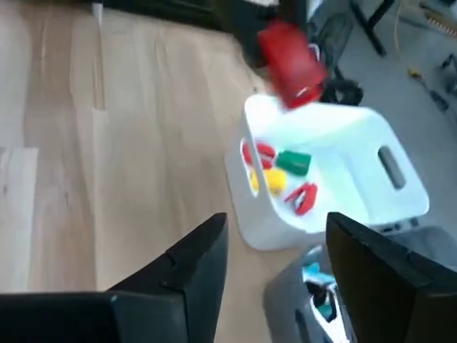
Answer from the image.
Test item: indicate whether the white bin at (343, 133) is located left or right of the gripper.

right

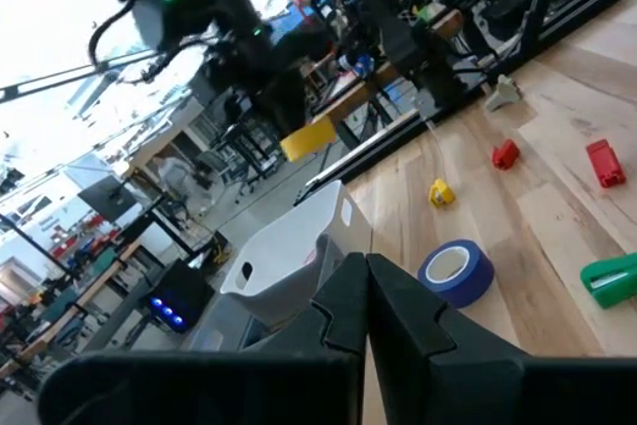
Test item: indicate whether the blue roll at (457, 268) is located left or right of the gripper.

right

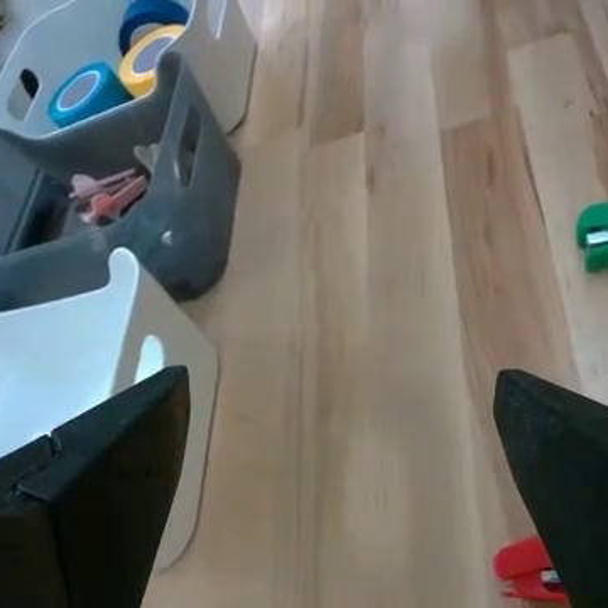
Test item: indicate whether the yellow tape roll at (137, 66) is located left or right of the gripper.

left

